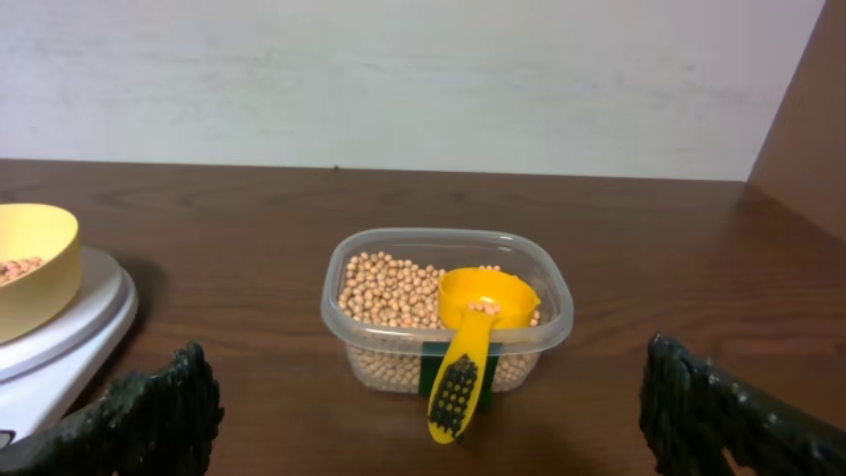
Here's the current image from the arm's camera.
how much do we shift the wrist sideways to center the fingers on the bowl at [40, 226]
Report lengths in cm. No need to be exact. 28 centimeters to the left
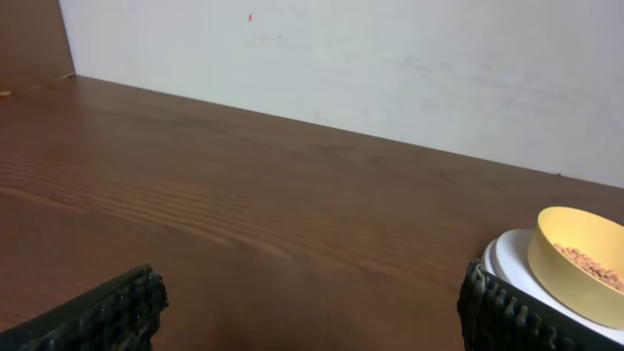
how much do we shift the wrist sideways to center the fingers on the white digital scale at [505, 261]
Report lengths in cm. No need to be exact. 19 centimeters to the right
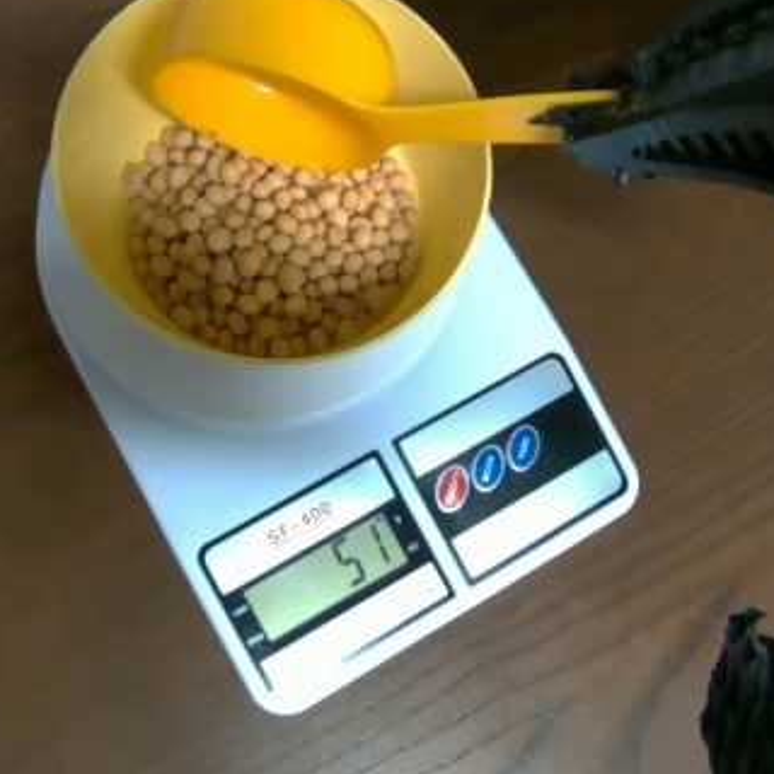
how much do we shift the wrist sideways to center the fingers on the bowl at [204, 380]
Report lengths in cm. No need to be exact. 4 centimeters to the left
